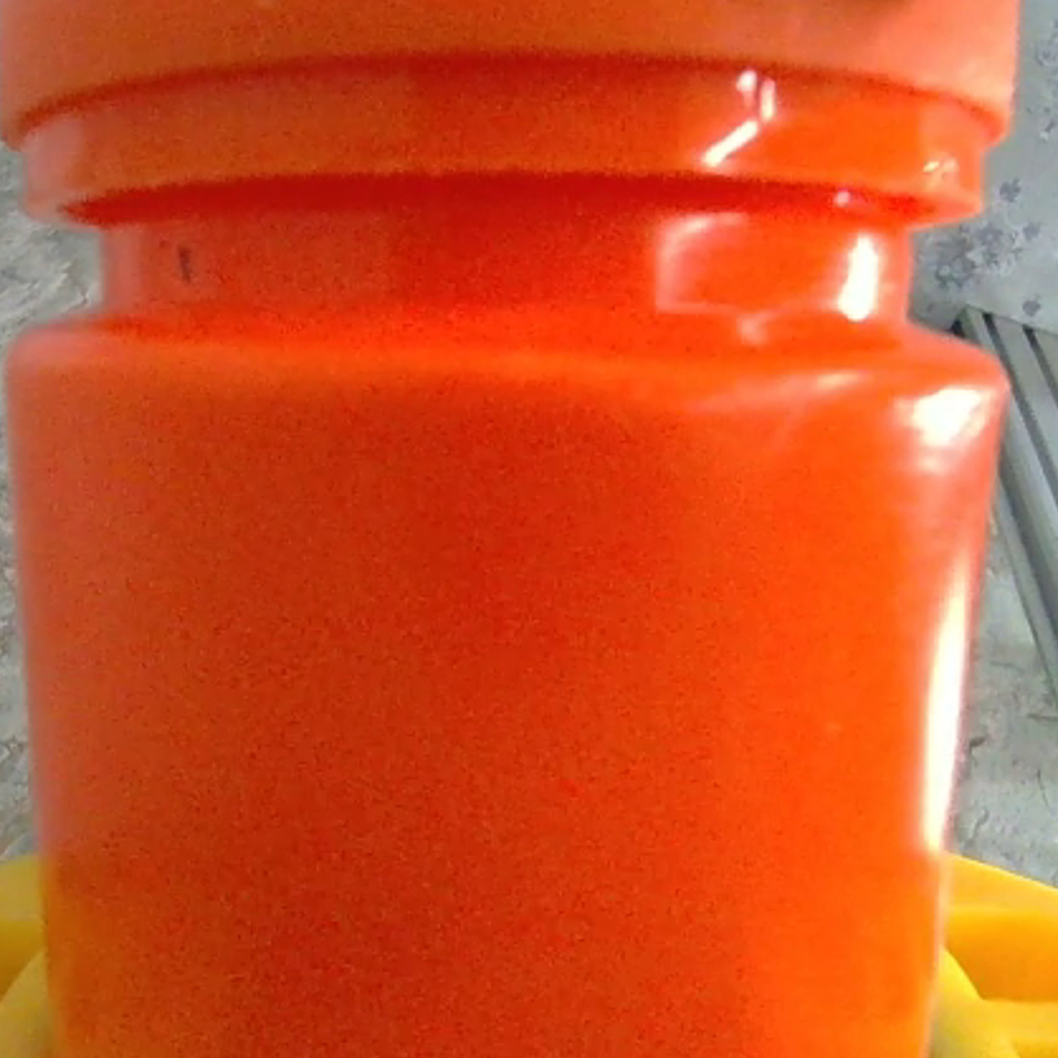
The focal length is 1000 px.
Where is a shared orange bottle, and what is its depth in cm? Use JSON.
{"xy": [507, 472], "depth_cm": 4.5}
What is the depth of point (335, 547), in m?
0.046
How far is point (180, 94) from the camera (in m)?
0.048
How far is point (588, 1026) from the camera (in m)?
0.050
